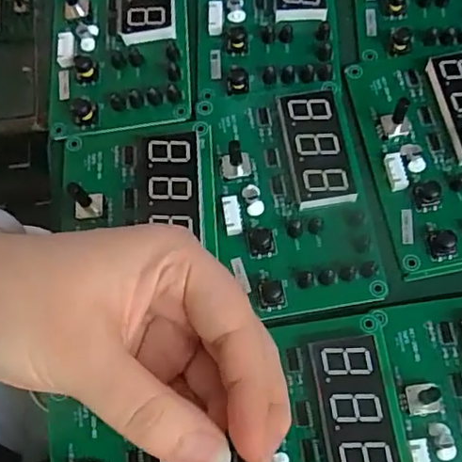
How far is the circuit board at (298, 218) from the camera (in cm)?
27.3
